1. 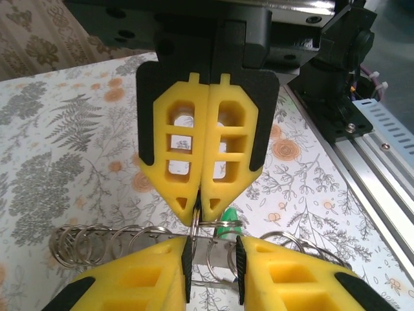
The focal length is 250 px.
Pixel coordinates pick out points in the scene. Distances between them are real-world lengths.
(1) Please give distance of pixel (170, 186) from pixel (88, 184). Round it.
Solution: Looks like 29 cm.
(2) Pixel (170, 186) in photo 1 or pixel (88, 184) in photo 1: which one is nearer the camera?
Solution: Pixel (170, 186) in photo 1, by the look of it.
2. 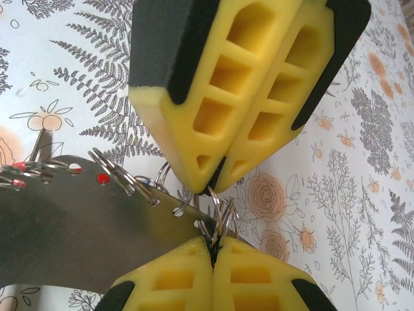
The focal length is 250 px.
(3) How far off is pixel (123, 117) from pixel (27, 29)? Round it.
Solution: My estimate is 8 cm.
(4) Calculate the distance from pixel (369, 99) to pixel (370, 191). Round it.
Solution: Somewhere around 14 cm.
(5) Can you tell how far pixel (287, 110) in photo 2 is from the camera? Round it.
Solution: Close to 8 cm.
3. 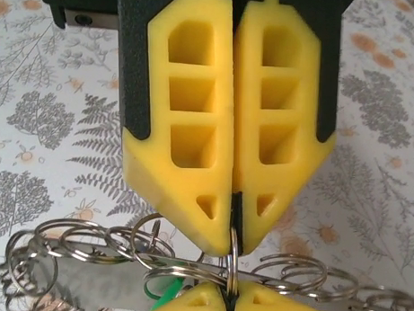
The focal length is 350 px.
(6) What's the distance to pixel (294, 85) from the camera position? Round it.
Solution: Estimated at 9 cm.
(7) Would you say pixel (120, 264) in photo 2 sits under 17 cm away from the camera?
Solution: Yes
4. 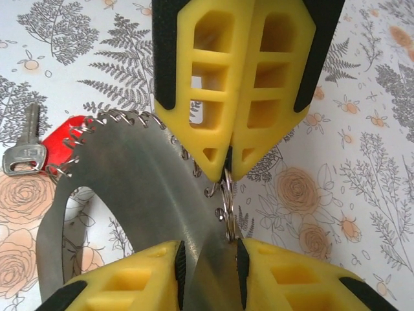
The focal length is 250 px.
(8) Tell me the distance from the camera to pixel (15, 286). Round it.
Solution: I'd say 13 cm.
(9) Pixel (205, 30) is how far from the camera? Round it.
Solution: I'd estimate 7 cm.
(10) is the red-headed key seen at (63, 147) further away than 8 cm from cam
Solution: Yes
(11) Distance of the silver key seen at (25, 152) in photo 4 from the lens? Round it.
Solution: Its depth is about 16 cm.
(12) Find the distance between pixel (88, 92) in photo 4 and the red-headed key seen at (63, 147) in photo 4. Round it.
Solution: roughly 5 cm
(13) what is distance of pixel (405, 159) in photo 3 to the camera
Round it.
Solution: Approximately 38 cm.
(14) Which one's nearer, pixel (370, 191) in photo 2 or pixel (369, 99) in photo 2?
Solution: Pixel (370, 191) in photo 2.
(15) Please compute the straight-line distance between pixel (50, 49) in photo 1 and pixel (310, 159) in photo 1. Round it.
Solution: Best guess: 61 cm.
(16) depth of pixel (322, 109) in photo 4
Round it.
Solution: Looks like 26 cm.
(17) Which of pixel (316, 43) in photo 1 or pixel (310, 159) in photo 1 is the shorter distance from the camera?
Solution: It looks like pixel (316, 43) in photo 1 is nearer.
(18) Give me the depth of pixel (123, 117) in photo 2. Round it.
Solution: The camera is 17 cm from pixel (123, 117) in photo 2.
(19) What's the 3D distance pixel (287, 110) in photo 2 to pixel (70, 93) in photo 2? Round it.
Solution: Somewhere around 14 cm.
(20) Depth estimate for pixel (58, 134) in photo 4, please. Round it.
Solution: I'd say 17 cm.
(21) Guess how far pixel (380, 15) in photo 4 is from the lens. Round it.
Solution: Pixel (380, 15) in photo 4 sits about 37 cm away.
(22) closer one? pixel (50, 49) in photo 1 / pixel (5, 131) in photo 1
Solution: Pixel (5, 131) in photo 1 is in front.
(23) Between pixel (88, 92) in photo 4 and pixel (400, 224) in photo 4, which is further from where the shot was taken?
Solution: Pixel (400, 224) in photo 4 is the more distant one.
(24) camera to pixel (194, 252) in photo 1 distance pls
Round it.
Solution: Roughly 11 cm.
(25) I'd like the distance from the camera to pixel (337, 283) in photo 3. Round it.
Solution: Roughly 29 cm.
